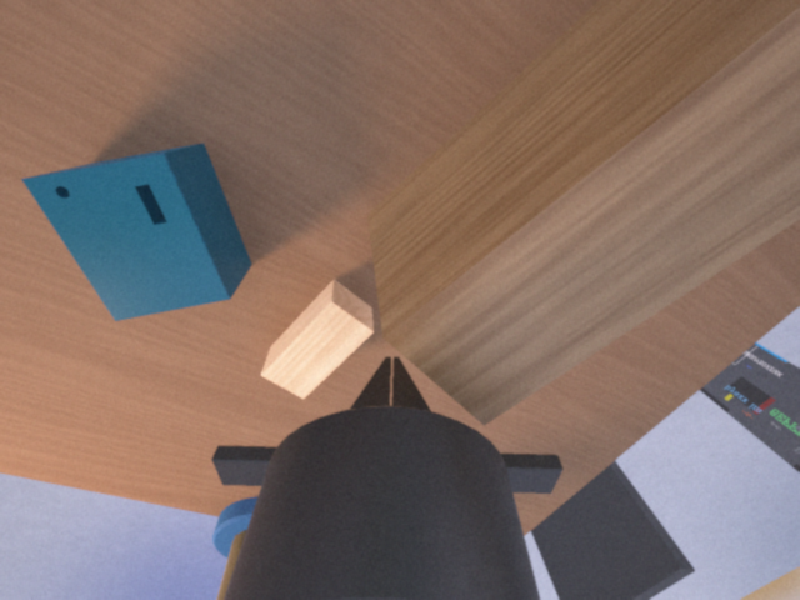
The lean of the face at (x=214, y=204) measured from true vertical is 0°.
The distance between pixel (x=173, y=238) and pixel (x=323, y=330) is 100 millimetres.
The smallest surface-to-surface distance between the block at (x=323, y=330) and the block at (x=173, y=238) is 49 millimetres.
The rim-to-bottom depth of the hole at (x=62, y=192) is 6 millimetres.
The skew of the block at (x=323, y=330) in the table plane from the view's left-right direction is 46°.
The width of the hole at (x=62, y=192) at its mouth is 6 millimetres.
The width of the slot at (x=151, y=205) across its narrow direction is 7 millimetres.
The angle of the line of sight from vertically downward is 29°.
